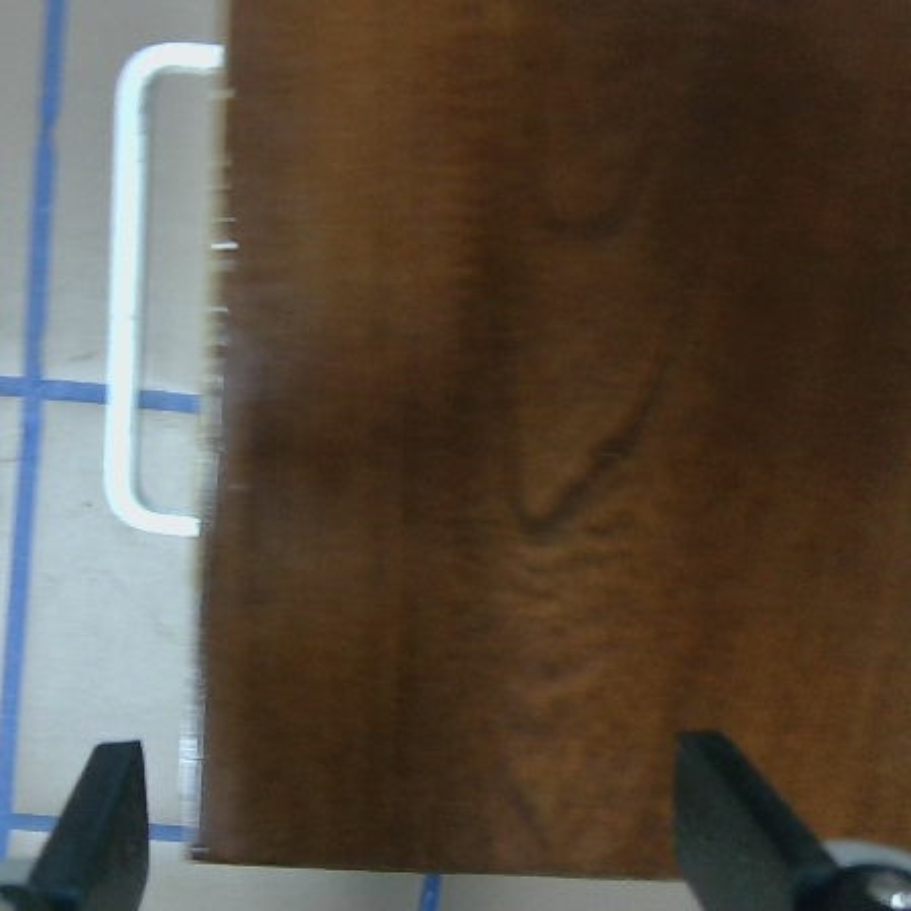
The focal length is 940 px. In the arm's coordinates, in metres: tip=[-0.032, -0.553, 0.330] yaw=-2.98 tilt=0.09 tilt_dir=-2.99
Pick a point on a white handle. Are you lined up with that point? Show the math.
White handle: at (165, 57)
Where the gripper would land: (338, 571)
Error right in the picture ~ -0.063 m
Error up in the picture ~ 0.203 m
Picture right, in the arm's axes = (cos(yaw), sin(yaw)) = (cos(-2.98), sin(-2.98)) = (-0.987, -0.161)
Picture up, in the arm's axes = (-sin(yaw), cos(yaw)) = (0.161, -0.987)
Move = error right * picture right + error up * picture up = -0.063 * (-0.987, -0.161) + 0.203 * (0.161, -0.987) = (0.095, -0.190) m
New position = tip + move = (-0.032, -0.553) + (0.095, -0.190) = (0.063, -0.743) m
Distance to move = sqrt(0.095**2 + (-0.190)**2) = 0.212 m
Lined up (within 0.02 m)? 0.212 >= 0.02, so no
